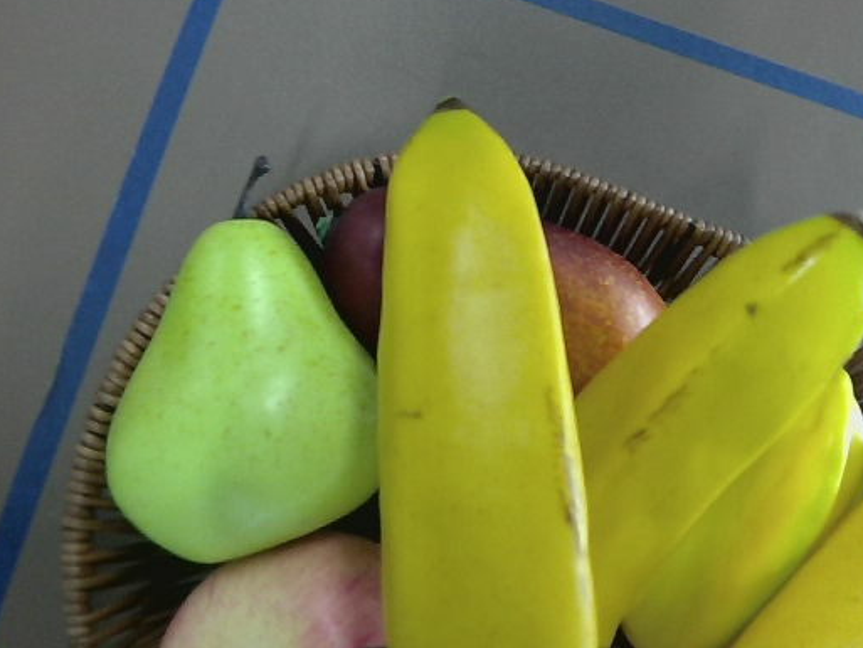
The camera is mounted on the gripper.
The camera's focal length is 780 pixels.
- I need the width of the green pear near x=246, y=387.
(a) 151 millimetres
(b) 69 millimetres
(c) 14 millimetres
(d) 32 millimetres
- b
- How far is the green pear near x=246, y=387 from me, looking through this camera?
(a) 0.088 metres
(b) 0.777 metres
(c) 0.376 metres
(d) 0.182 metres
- d
